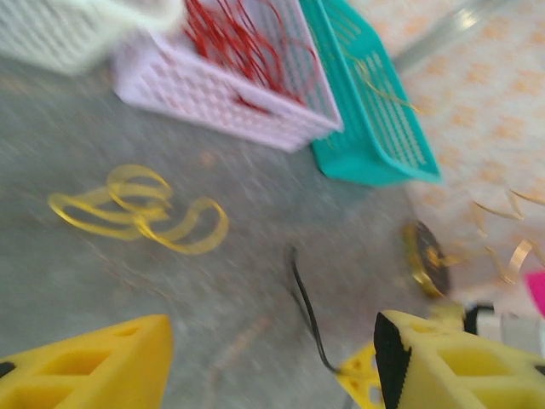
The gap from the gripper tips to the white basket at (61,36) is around 233mm.
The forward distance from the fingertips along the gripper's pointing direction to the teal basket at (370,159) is 339mm.
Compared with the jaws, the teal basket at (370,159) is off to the right.
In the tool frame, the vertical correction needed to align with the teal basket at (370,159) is 61mm down.
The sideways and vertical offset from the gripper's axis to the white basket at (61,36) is 138mm left and 77mm up.
